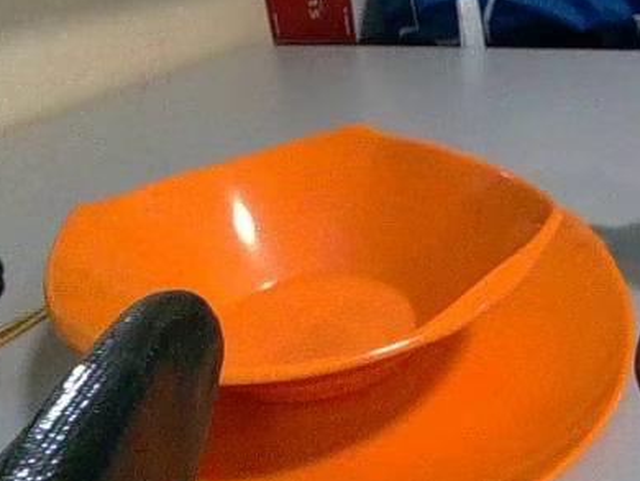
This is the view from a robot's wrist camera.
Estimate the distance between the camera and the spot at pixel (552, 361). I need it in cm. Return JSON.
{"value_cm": 23.7}
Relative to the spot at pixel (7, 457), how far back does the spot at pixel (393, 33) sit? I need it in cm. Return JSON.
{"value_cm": 84.6}
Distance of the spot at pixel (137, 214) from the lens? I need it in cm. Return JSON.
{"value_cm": 30.2}
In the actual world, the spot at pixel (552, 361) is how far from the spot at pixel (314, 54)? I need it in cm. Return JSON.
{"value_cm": 67.6}
